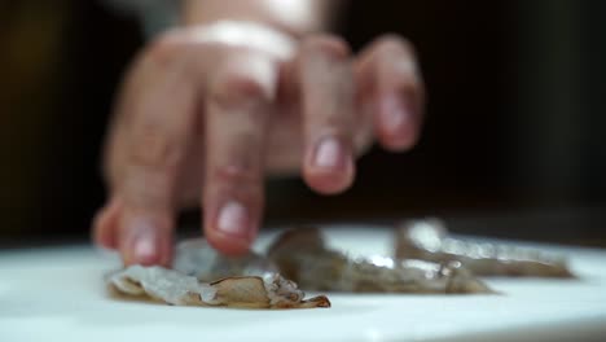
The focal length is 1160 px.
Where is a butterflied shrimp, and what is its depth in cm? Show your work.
Location: (364, 272)
Endpoints: (268, 254), (491, 290)
Apparent size = √((491 − 268)² + (290 − 254)²) = 226 px
True size ≈ 7.5 cm
Depth = focal length × true size ÷ apparent size = 1160 × 7.5 ÷ 226 = 38.5 cm
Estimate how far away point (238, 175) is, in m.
0.424
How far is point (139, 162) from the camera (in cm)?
45.6
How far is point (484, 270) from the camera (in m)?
0.419
